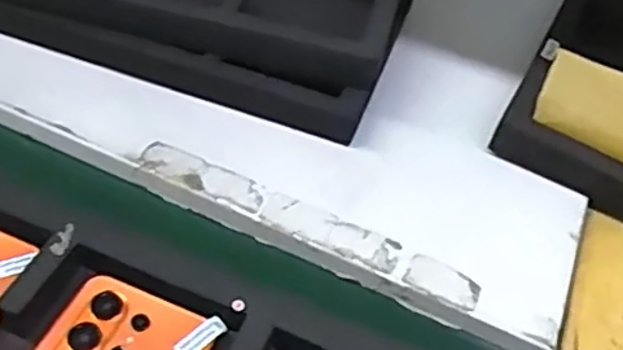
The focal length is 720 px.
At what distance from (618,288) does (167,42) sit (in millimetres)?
378

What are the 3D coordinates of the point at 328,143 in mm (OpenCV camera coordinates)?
(13, -25, 558)

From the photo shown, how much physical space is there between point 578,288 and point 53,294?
0.343 meters

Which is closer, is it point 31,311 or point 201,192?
point 31,311

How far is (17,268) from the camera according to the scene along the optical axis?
0.384m

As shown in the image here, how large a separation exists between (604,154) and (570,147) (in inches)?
0.94

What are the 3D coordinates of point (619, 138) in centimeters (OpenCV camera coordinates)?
(21.9, -2.7, 52.2)

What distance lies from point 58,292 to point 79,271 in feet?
0.048

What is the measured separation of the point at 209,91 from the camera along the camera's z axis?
578mm

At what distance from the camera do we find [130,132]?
0.578 m

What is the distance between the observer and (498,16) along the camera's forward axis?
0.799m

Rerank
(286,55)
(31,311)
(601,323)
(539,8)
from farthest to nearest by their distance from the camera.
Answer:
(539,8)
(286,55)
(601,323)
(31,311)

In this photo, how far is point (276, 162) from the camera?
53.6cm

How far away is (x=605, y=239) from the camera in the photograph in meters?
0.545

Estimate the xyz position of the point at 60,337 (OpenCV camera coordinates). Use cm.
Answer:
(-12.5, 8.1, 36.2)

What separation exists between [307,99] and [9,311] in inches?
11.01

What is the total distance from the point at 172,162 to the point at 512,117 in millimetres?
262

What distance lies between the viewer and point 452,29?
0.791 m

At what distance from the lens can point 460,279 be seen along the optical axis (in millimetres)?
491

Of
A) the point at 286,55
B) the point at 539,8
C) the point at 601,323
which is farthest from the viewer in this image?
the point at 539,8

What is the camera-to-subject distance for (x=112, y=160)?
1.728 feet

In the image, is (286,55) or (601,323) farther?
(286,55)

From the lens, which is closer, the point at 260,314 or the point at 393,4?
the point at 260,314
